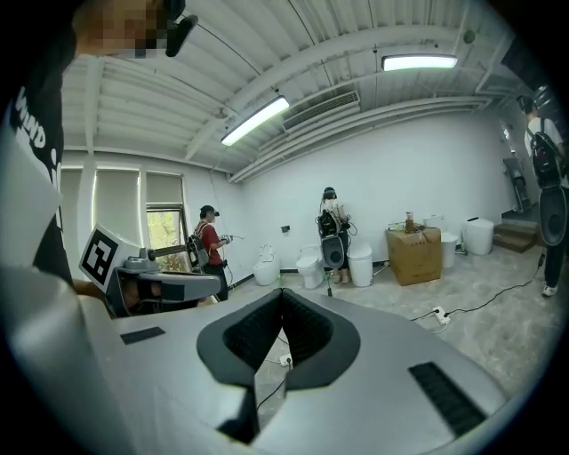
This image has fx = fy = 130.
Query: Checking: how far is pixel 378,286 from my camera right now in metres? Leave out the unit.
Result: 1.52
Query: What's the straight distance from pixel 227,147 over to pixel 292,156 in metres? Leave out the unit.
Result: 1.35
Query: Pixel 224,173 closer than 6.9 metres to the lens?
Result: Yes
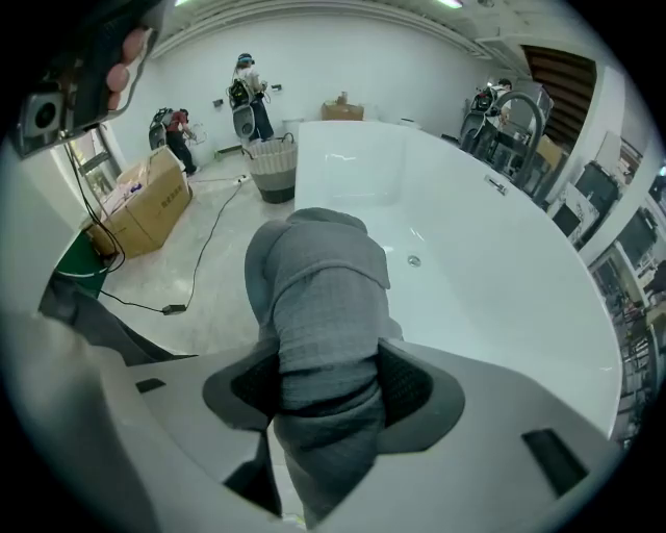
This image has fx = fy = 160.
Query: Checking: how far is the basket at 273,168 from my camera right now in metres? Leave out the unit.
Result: 0.89
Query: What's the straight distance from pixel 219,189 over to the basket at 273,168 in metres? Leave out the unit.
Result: 1.03
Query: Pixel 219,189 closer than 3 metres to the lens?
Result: Yes
